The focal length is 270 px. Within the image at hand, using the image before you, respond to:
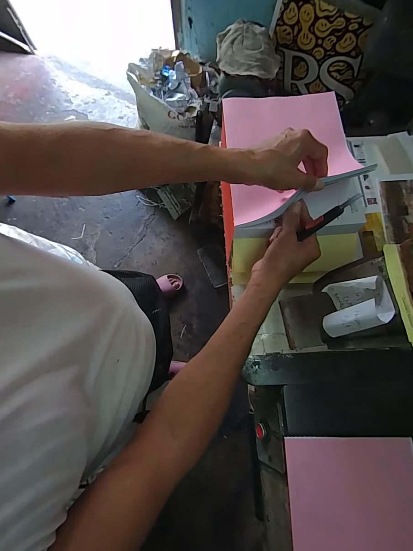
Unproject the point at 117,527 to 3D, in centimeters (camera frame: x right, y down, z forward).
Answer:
(-7.2, 20.2, 21.9)

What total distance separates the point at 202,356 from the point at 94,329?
0.478 ft

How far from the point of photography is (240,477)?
1.25 m

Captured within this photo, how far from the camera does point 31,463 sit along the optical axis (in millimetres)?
168

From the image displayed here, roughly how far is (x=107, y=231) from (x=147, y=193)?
348 millimetres

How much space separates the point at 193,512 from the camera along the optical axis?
126.2 cm

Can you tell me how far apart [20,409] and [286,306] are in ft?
1.50

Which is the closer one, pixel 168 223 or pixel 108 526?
pixel 108 526

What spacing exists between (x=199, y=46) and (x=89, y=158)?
1.35 metres

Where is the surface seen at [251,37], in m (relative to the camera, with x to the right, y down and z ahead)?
(0.129, -0.682, 0.781)

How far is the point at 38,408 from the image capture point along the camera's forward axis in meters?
0.18

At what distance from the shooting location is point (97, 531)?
0.680ft

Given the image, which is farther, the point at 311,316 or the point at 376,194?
the point at 376,194

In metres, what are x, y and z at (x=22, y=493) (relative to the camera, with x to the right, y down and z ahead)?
(-0.107, 0.127, 0.159)

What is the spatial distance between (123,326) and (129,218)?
1.44 m

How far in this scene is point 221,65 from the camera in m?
0.78

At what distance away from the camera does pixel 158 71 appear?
116.1 centimetres

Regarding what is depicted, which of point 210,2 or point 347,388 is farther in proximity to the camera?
point 210,2

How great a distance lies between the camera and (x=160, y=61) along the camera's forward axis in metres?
1.16

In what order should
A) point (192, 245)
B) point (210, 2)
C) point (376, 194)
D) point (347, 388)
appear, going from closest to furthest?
point (347, 388), point (376, 194), point (210, 2), point (192, 245)

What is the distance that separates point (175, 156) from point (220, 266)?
3.933 feet

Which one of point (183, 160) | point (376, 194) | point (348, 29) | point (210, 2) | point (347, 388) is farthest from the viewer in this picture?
point (210, 2)

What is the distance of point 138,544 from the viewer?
240 mm
